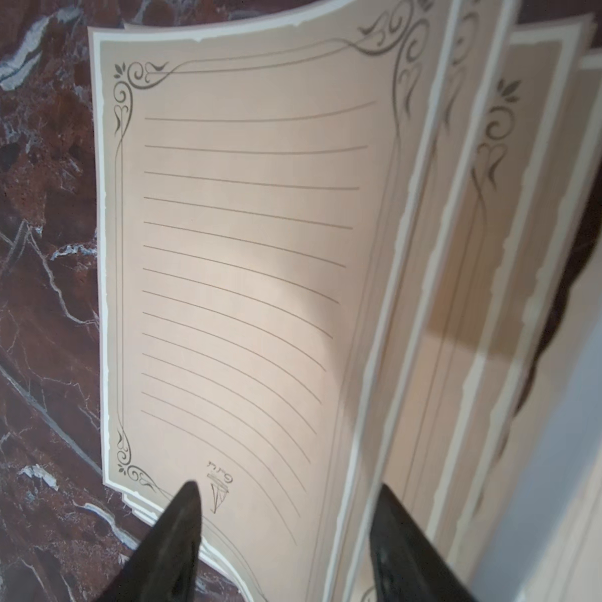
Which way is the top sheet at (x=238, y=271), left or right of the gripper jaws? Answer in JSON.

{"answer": "left"}

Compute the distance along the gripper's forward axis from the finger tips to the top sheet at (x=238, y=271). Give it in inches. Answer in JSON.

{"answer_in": 3.5}

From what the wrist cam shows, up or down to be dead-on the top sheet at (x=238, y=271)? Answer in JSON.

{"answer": "up"}

